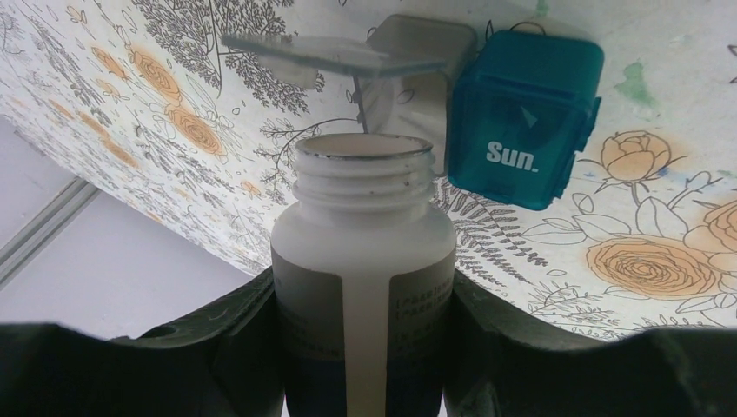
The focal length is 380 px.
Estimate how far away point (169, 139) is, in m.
0.258
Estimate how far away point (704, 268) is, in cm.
12.2
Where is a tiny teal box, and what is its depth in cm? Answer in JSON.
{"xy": [526, 100], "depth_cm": 8.0}
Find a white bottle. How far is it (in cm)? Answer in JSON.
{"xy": [364, 239], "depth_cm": 8.1}
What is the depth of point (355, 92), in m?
0.131
